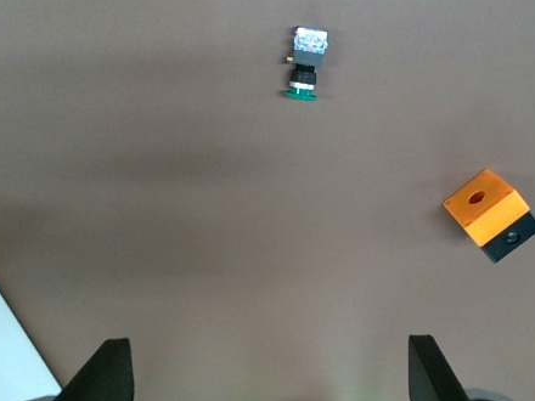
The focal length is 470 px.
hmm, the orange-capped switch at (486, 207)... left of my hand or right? right
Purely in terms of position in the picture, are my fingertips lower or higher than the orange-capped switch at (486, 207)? lower
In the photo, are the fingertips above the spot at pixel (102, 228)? no
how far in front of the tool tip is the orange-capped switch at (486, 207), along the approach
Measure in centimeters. 37.5
